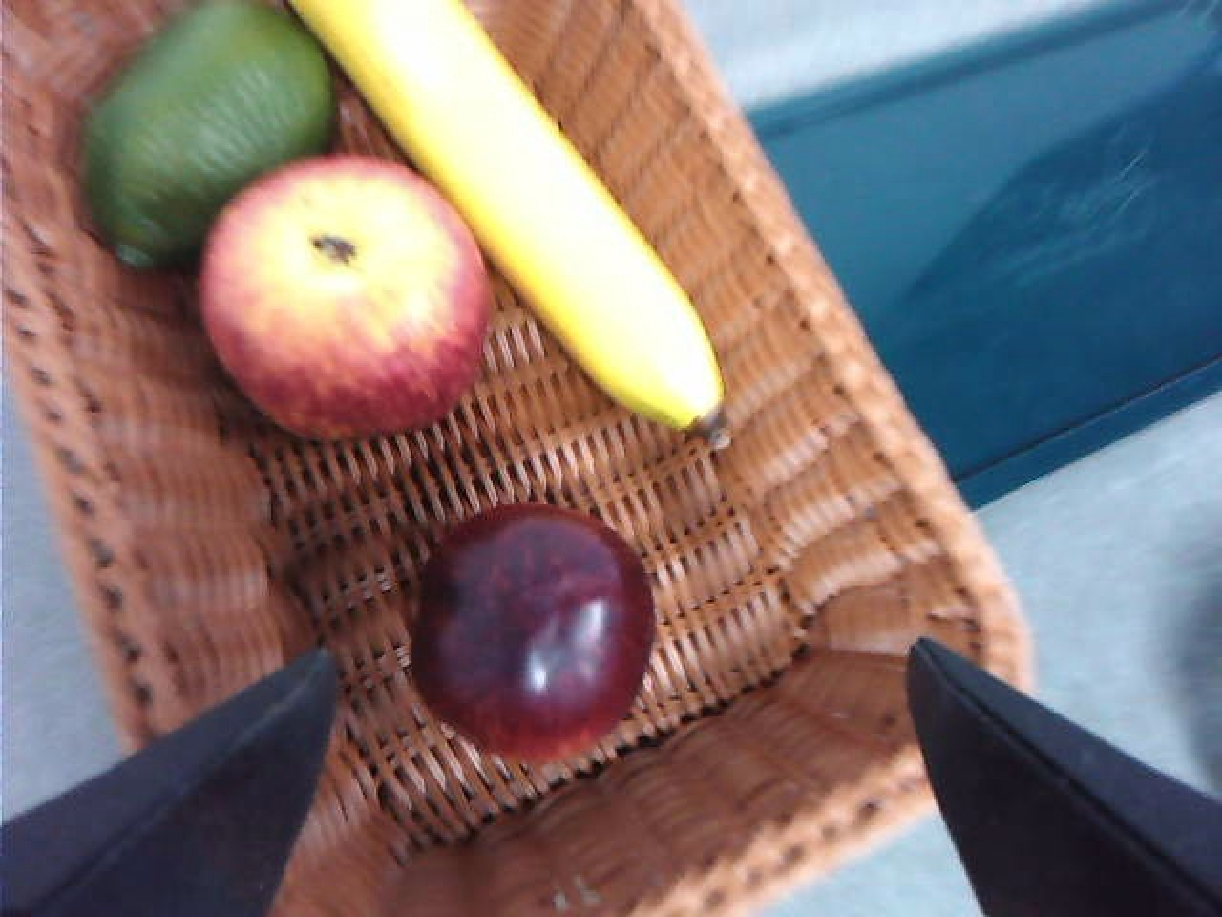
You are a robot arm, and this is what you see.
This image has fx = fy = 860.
After a horizontal flip of the picture, which one should I tell a viewer is the rightmost, the green fruit at x=222, y=100 or the dark maroon plum?
[A] the dark maroon plum
[B] the green fruit
Answer: B
Trimming the image upward from its lower edge, which of the red-and-yellow apple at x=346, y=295 or the dark maroon plum is the first to be trimmed off?
[A] the dark maroon plum
[B] the red-and-yellow apple
Answer: A
In the camera image, the green fruit at x=222, y=100 is present on which side of the yellow banana: right or left?
[A] right
[B] left
Answer: B
If the red-and-yellow apple slid sideways at a constant speed, which way, left or right, would get it out of the photo sooner?
[A] left
[B] right
Answer: A
Which side of the dark maroon plum is the midpoint between the dark maroon plum and the red-and-yellow apple, right or left?
[A] right
[B] left
Answer: B
